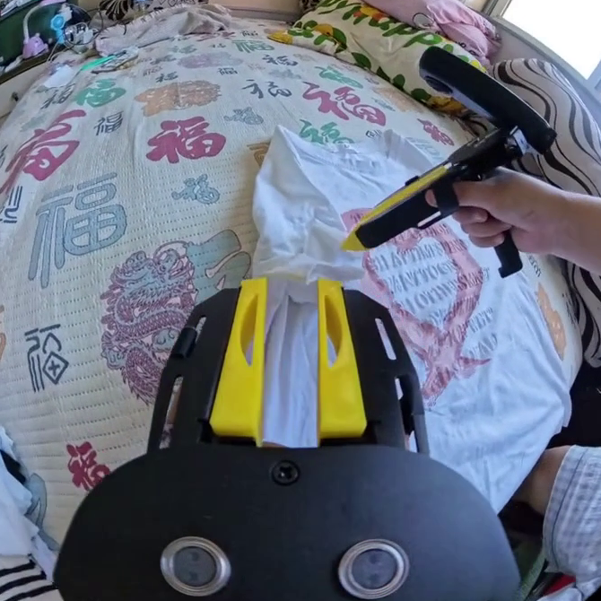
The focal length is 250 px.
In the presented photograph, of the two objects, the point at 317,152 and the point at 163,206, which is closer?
the point at 163,206

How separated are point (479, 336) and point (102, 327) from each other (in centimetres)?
48.4

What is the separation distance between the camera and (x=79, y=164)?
0.891 feet

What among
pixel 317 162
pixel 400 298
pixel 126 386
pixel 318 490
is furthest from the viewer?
pixel 317 162

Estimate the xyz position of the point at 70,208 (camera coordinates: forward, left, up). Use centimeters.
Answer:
(24.3, 31.9, 11.9)

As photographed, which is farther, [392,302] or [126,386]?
[392,302]

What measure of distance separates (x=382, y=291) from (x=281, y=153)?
0.791 feet

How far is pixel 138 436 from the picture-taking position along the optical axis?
7.39 inches

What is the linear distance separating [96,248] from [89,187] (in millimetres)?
123

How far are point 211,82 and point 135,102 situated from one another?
0.189m

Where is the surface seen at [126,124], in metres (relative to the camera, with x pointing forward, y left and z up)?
(0.328, 0.327, 0.322)

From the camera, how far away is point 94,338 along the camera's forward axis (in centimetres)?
20.3

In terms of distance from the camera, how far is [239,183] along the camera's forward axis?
321 mm

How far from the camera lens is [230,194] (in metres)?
0.310

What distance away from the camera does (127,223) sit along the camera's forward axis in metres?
0.259

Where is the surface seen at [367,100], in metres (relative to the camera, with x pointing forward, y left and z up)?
(0.558, -0.196, 0.561)

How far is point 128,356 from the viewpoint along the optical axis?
0.687ft

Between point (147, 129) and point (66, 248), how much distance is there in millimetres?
262

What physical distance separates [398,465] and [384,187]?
426mm

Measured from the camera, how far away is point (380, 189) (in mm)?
384

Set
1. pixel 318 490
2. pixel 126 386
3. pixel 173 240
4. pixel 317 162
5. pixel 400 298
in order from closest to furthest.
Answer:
pixel 318 490 → pixel 126 386 → pixel 173 240 → pixel 400 298 → pixel 317 162

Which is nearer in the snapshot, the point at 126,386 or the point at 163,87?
the point at 126,386

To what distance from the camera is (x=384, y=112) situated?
0.546 m
